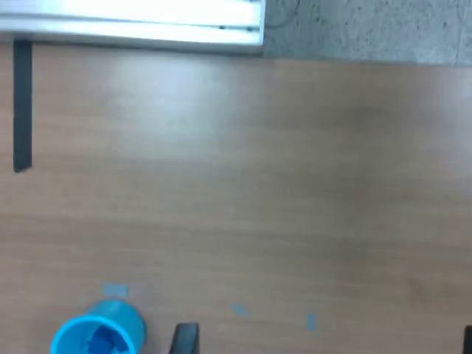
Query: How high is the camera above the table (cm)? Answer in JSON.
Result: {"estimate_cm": 55.3}
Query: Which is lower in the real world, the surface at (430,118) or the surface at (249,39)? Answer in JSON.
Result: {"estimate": "surface at (430,118)"}
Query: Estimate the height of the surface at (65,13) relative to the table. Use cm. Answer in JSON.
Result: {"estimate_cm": 6.2}
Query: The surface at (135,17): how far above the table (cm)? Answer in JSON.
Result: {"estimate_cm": 6.3}
